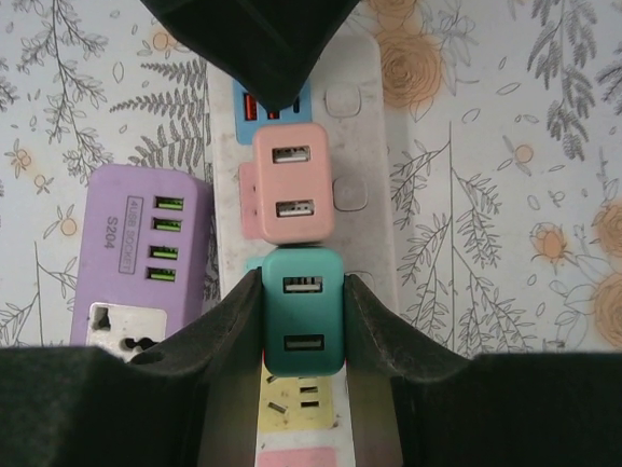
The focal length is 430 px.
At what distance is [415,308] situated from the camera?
0.216 metres

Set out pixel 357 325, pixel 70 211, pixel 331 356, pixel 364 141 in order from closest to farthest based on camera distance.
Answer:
pixel 357 325
pixel 331 356
pixel 364 141
pixel 70 211

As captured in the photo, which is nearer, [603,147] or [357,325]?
[357,325]

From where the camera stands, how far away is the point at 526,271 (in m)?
0.218

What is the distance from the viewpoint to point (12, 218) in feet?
0.702

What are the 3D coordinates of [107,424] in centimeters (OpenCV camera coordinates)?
(-1.8, 1.7, 3.7)

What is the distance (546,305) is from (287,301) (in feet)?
0.512

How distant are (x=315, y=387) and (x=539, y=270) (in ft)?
0.426

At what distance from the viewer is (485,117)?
8.62 inches

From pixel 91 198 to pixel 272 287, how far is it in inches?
4.15

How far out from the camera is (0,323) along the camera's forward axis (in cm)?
21.3

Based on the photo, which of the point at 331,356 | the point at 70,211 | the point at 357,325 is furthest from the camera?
the point at 70,211

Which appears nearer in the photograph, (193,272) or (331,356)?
(331,356)

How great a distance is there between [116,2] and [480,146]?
203 mm

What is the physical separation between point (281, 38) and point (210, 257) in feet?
0.372

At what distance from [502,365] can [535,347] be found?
8.41 inches

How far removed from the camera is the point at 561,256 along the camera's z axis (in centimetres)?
21.8

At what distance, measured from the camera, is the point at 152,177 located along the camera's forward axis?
0.185 metres

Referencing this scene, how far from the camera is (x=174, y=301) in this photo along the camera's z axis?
0.604 feet

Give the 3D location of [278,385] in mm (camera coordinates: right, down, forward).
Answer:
(-14, 66, 184)

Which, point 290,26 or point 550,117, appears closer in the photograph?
point 290,26

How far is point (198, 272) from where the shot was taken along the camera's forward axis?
0.648 feet

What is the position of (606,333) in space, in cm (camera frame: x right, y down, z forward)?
(15.2, 5.2, 21.8)
